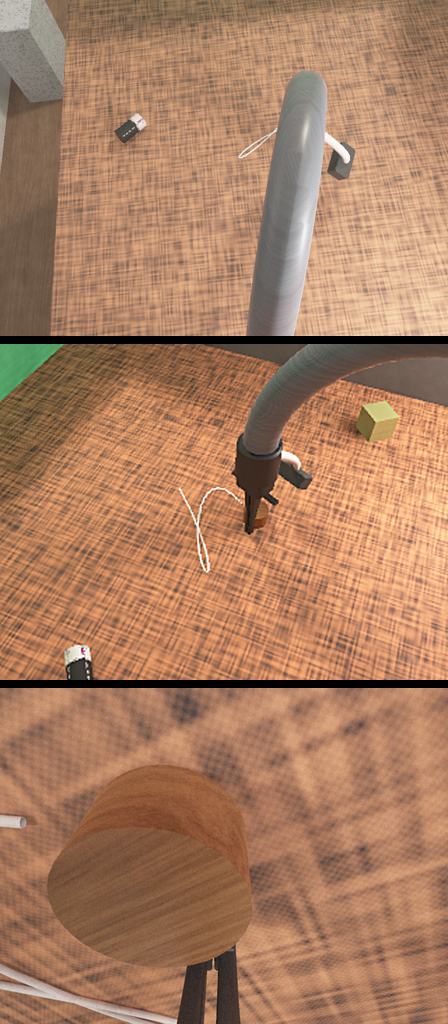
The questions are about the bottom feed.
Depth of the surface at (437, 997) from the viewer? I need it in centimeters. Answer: 14.1
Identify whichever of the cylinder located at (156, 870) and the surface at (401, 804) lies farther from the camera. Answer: surface at (401, 804)
